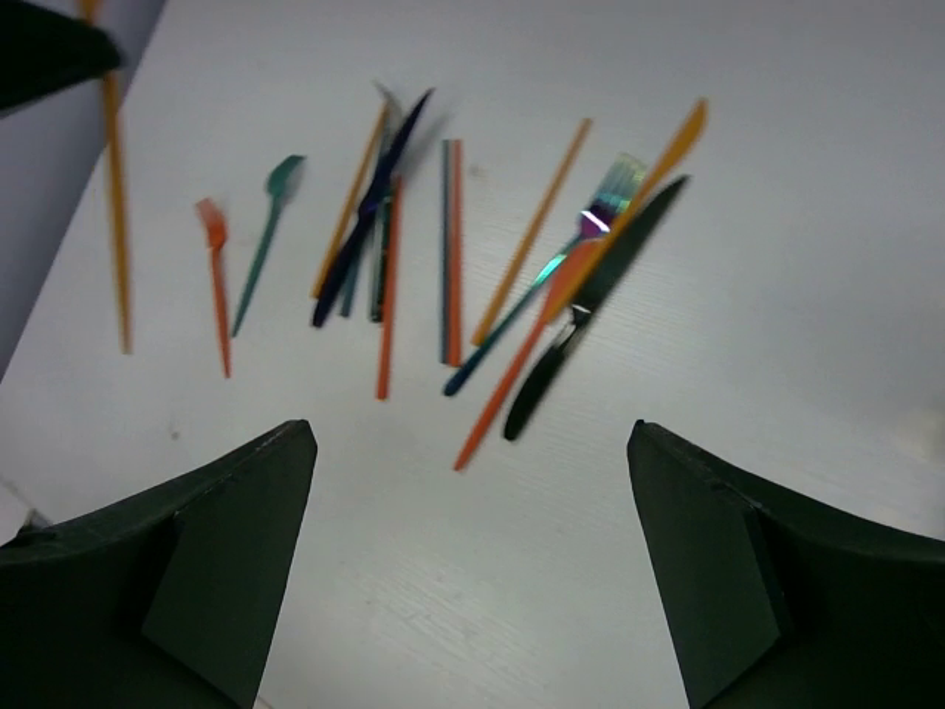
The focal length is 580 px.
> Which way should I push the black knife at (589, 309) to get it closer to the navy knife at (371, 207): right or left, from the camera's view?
left
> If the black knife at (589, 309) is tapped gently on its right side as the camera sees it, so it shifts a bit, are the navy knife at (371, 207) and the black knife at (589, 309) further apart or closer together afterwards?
closer together
